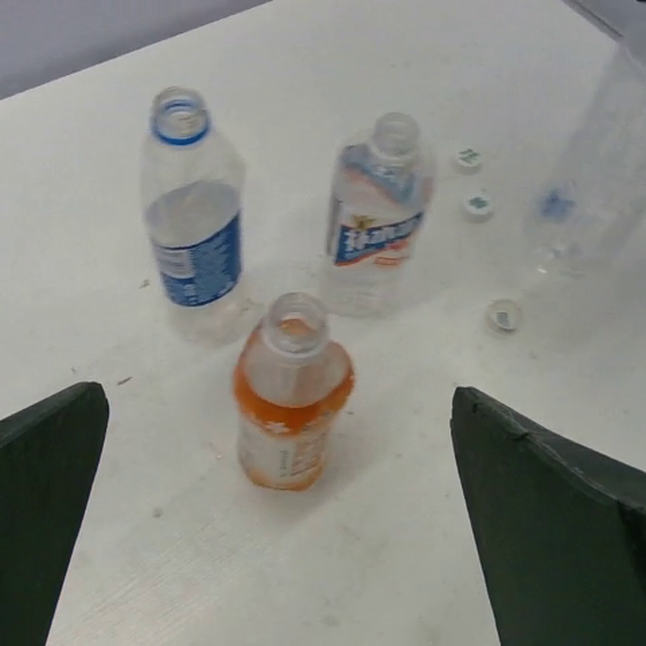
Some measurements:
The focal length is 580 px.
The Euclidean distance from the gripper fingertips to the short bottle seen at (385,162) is 25.0 cm.
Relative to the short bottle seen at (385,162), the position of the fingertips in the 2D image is lower.
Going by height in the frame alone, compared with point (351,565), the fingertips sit higher.
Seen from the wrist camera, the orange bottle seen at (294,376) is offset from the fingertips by 0.3 cm right.
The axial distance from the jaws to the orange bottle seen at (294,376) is 7.4 cm.
